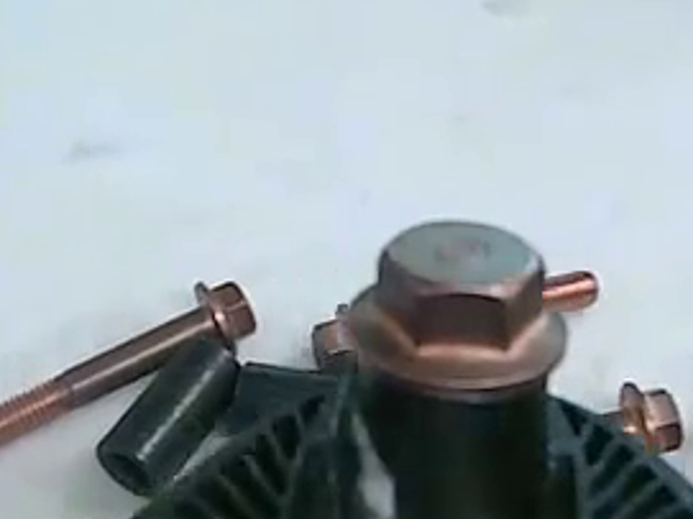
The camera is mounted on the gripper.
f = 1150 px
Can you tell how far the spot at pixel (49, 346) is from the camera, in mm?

295 mm

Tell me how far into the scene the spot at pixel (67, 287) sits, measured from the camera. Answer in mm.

308 mm

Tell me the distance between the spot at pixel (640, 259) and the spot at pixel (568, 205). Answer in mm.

27 mm

